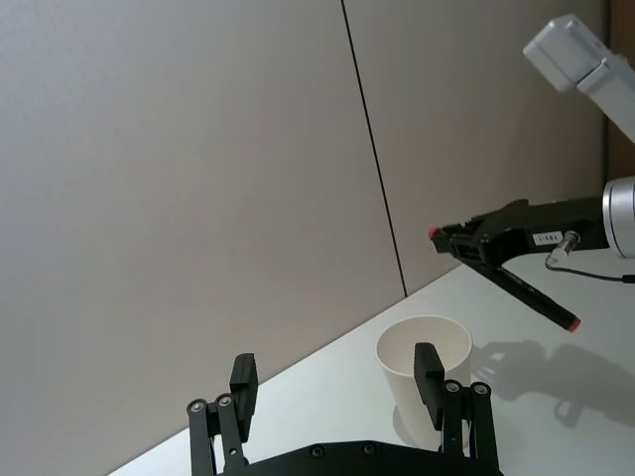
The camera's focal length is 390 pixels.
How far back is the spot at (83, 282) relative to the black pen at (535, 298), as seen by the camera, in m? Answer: 0.094
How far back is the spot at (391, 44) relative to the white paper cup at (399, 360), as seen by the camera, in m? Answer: 0.147
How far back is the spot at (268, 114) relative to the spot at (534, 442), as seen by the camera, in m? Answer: 0.115
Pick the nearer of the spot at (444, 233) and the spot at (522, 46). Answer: spot at (444, 233)
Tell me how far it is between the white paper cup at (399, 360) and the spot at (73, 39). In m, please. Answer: 0.444
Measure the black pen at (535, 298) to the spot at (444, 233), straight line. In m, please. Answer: 0.091
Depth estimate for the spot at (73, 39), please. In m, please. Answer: 0.367
